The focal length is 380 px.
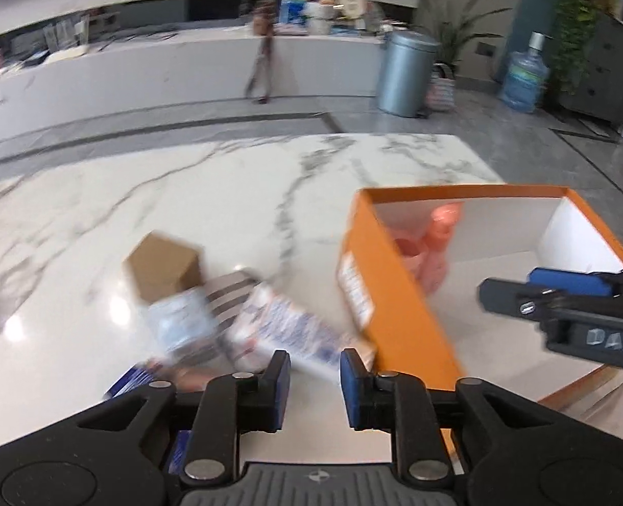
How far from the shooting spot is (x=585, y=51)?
1.819 meters

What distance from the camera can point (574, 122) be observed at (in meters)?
2.295

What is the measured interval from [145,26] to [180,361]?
179.7cm

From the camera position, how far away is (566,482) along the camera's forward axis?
1.82 inches

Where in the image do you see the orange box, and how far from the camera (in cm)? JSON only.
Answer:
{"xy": [398, 305], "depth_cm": 26.0}

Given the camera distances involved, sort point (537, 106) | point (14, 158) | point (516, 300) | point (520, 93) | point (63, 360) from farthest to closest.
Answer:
point (537, 106) > point (520, 93) > point (14, 158) > point (63, 360) > point (516, 300)

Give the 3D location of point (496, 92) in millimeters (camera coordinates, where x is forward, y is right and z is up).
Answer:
(2243, 1265, 1122)

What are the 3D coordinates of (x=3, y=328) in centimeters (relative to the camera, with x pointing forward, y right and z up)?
(29.2, -31.8, -7.3)

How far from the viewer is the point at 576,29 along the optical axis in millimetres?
1760

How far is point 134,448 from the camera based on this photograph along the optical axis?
0.061m

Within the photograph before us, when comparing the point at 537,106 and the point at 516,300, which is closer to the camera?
the point at 516,300

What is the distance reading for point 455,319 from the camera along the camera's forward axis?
36.6 cm

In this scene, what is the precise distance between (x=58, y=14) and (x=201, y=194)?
163.1 cm

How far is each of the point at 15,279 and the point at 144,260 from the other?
0.645 feet

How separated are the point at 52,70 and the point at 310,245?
5.085 feet

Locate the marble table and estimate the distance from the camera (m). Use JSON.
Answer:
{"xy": [112, 213], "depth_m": 0.428}

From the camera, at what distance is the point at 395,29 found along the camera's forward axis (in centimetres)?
153.1

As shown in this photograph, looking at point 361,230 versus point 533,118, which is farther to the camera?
point 533,118

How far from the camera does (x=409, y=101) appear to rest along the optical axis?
1.644 meters
